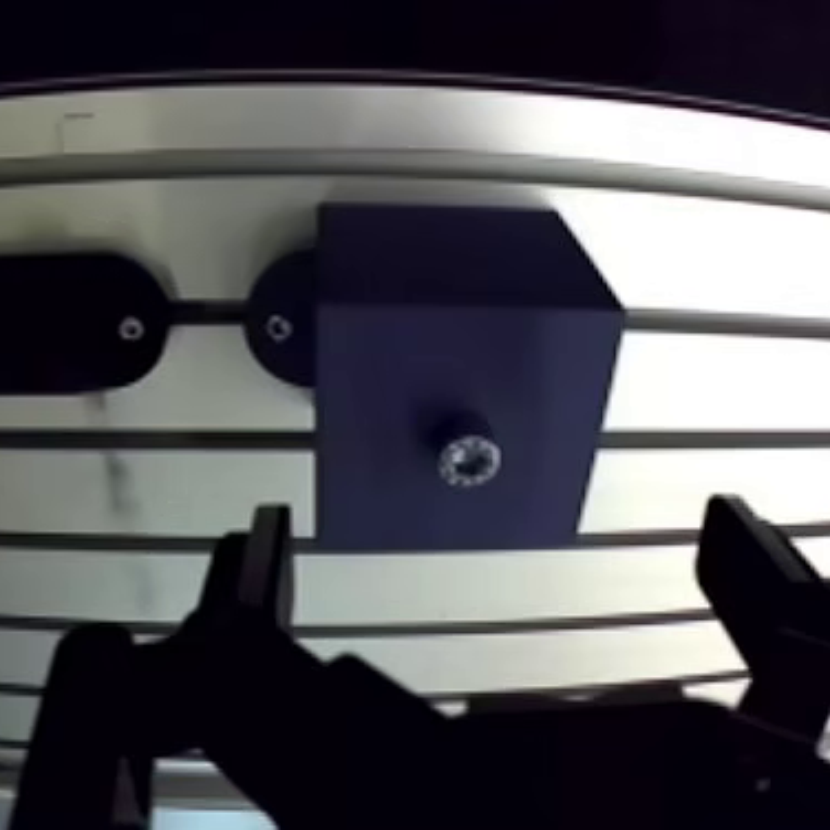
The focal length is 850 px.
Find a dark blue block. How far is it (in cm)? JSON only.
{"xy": [471, 314], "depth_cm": 19.5}
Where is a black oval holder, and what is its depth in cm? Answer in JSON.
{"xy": [29, 323], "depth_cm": 25.4}
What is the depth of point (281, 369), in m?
0.270
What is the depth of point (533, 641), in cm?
36.5
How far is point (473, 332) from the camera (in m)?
0.197
